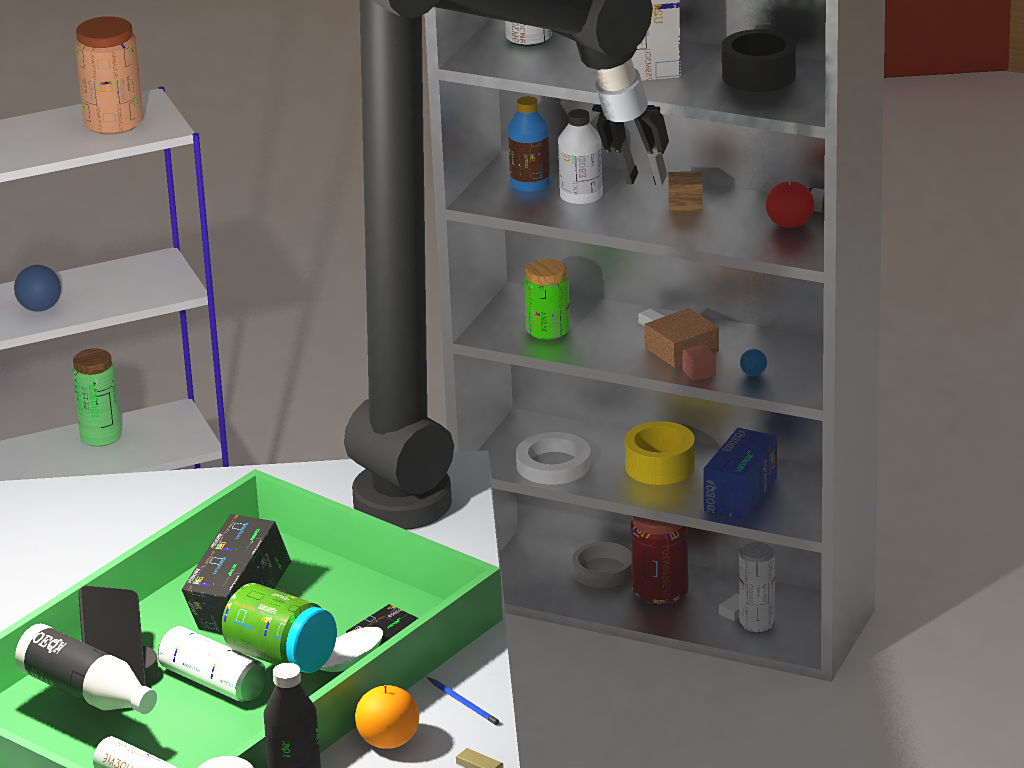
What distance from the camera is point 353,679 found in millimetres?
4128

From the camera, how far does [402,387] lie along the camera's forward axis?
4.454m

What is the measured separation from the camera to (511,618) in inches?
214.70

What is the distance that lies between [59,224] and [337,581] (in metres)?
2.376

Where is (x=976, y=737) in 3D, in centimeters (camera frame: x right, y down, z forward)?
(67.1, 51.1, 514.2)

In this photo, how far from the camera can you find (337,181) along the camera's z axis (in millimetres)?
6762

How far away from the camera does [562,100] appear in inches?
205.48

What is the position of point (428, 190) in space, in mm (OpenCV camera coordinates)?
(-158, -365, 6715)

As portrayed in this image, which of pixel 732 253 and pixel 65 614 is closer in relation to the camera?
pixel 65 614

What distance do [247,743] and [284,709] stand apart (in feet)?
0.318

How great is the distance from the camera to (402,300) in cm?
439.7

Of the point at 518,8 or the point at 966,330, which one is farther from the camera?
the point at 966,330

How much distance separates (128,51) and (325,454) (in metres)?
1.042

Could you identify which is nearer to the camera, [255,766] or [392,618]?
[255,766]

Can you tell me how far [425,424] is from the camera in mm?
4482

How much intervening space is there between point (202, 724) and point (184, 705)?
0.047 meters

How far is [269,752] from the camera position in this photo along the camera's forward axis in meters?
3.975

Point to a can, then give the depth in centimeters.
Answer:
[212,664], 419.8 centimeters
